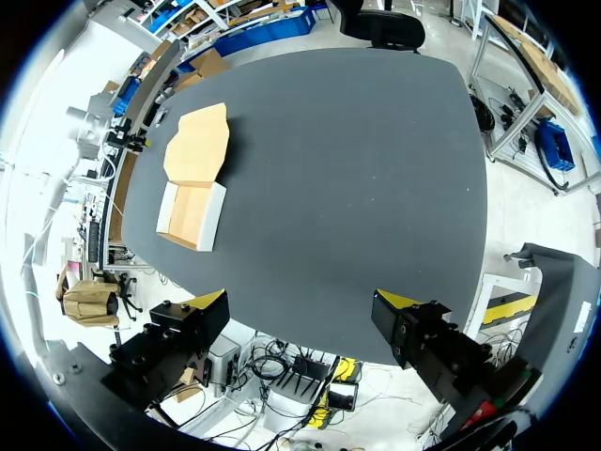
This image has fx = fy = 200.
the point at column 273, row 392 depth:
73.3 centimeters
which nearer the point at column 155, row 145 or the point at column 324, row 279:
The point at column 324, row 279
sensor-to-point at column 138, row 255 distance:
52.2 centimeters
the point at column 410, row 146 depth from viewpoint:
28.4 centimeters
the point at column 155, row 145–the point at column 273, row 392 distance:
125.8 centimeters
